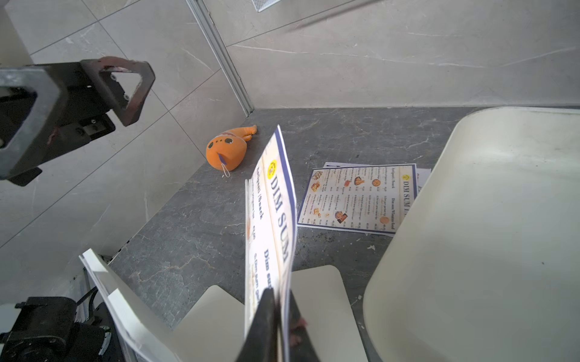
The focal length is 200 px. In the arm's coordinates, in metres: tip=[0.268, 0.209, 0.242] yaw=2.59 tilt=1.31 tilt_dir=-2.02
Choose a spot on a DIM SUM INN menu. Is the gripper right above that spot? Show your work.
DIM SUM INN menu: at (359, 199)
Spot straight below the gripper: (280, 297)
Error right in the picture: about 0.073 m
Error up in the picture: about 0.223 m
Picture right, in the arm's axes = (cos(yaw), sin(yaw)) = (cos(2.59), sin(2.59)) = (-0.852, 0.524)
Picture up, in the arm's axes = (-sin(yaw), cos(yaw)) = (-0.524, -0.852)
Move = error right * picture right + error up * picture up = 0.073 * (-0.852, 0.524) + 0.223 * (-0.524, -0.852) = (-0.179, -0.152) m
Goal = tip + move = (0.268, 0.209) + (-0.179, -0.152) = (0.089, 0.057) m
Distance to move = sqrt((-0.179)^2 + (-0.152)^2) = 0.235 m
Lined up (within 0.02 m)? 0.235 >= 0.02, so no
